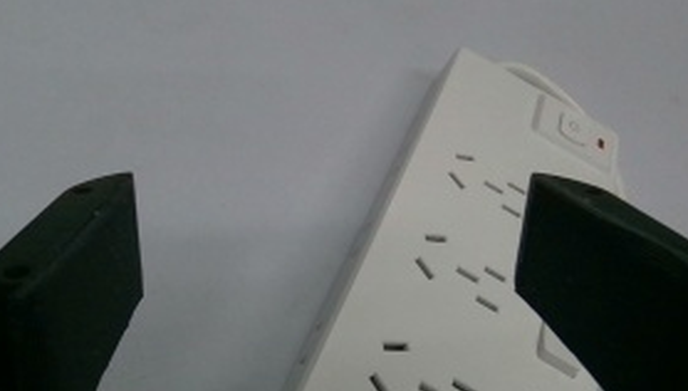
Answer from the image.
Question: The spot at x=669, y=8: how much farther than the spot at x=92, y=194 (centimeters)? Roughly is fine. Say it as you would aloud.
Answer: Thirty-four centimetres.

Question: What's the depth of the strip near x=473, y=315 in this frame (centimeters)? Roughly is fine. Say it as you would aloud.
Answer: Eighteen centimetres.

Question: What distance is the spot at x=592, y=243 from the camera at (centimeters)? Roughly is fine. Say it as you would aloud.
Answer: Nine centimetres.

